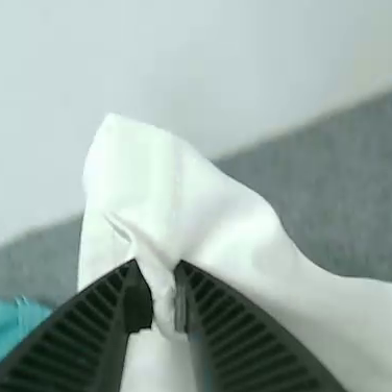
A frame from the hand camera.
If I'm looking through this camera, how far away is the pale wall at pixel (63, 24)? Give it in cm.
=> about 45.1 cm
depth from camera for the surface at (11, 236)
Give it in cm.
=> about 56.9 cm
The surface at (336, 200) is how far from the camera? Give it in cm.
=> about 51.3 cm
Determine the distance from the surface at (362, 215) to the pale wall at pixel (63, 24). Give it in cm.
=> about 35.5 cm
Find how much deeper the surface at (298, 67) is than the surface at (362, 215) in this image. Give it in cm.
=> about 8.2 cm
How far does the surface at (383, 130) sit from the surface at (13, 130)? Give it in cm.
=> about 42.6 cm
